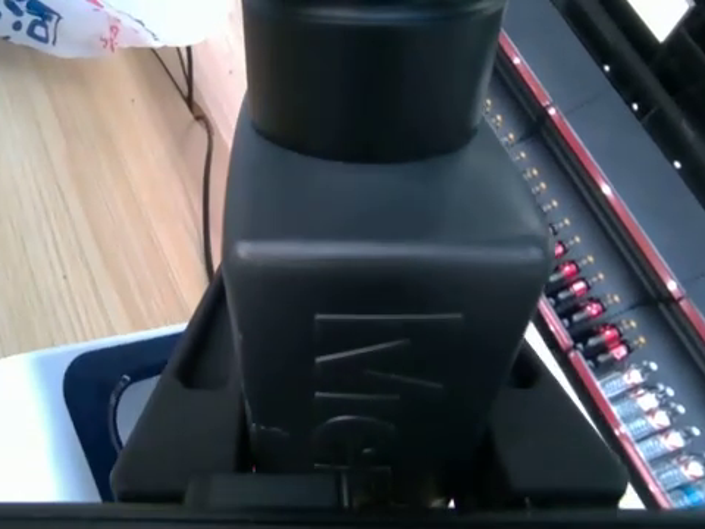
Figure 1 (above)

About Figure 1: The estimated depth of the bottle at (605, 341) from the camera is 1716 millimetres.
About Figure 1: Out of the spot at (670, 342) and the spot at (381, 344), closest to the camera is the spot at (381, 344).
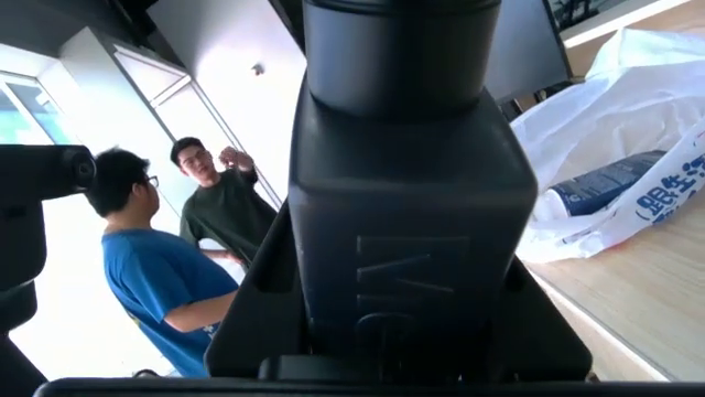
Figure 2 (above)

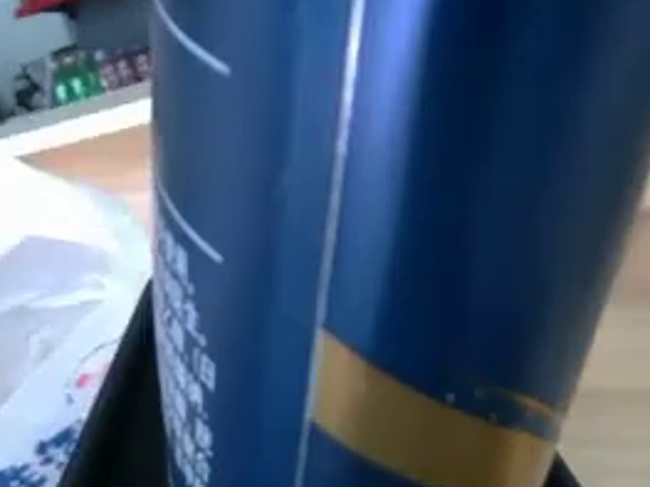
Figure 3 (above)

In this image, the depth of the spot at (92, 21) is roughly 2567 millimetres.
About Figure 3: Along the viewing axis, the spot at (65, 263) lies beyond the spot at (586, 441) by 111 millimetres.
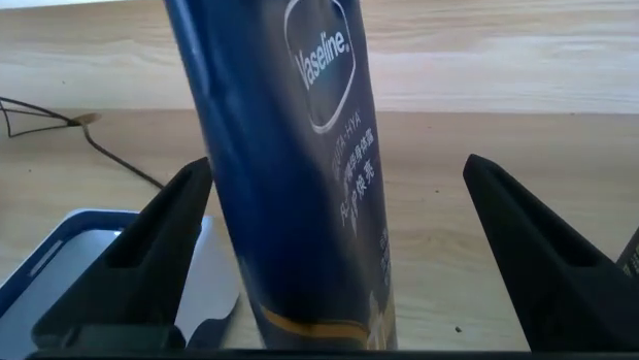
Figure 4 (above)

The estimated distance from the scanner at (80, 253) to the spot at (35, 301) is 28 millimetres.
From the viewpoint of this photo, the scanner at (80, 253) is 177 millimetres away.
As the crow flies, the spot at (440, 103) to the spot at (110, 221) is 354 millimetres.
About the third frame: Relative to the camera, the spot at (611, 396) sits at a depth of 374 millimetres.
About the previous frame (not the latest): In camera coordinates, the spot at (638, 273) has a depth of 466 millimetres.
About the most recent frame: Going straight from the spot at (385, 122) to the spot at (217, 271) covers 251 millimetres.
